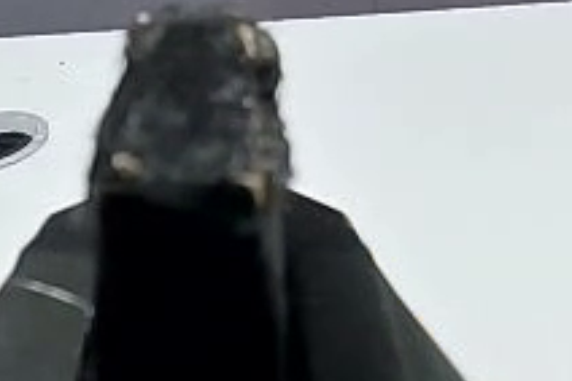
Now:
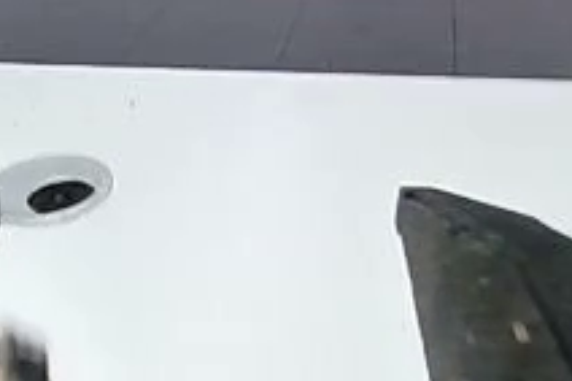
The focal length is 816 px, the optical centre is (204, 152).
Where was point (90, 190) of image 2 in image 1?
[27, 139]
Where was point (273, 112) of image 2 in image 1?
hidden
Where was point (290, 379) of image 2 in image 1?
hidden
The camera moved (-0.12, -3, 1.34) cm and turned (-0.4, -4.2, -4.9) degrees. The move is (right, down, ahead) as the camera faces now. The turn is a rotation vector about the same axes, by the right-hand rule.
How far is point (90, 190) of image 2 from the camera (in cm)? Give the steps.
In image 1: (27, 139)
Lens distortion: small
Corrected for the turn = (27, 139) rotated by (0.4, 4.2, 4.9) degrees = (91, 121)
Parallax in y = 121 - 190 = -69 px
Pixels from centre = 121 - 152 = -31 px
Depth = (focal length * move down - pixels from centre * move ahead) / parallax = (816 * (-3) - (-31) * 1.34) / (-69) = (-2448 - (-41.54)) / (-69) = -2406.46 / (-69) = 34.9 cm
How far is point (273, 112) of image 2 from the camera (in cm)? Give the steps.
In image 1: hidden, so can't triangulate
Depth by eye ≈ 40.2 cm
